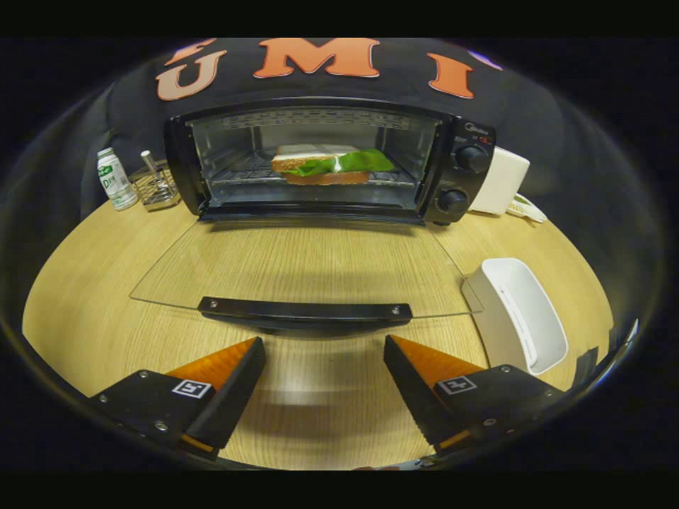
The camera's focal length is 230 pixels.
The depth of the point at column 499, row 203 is 13.8 inches.
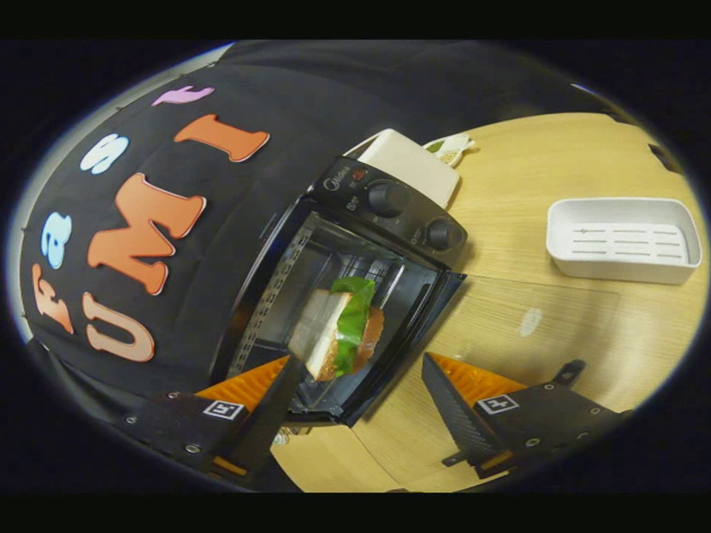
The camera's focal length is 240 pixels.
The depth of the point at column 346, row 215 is 7.6 inches.
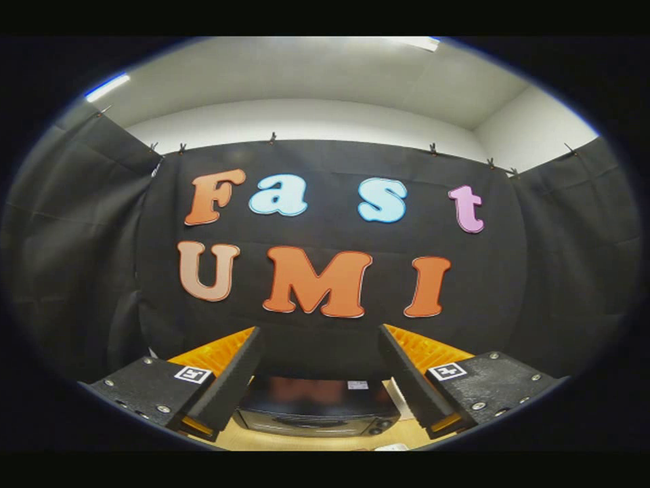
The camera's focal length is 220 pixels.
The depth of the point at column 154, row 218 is 34.7 inches.
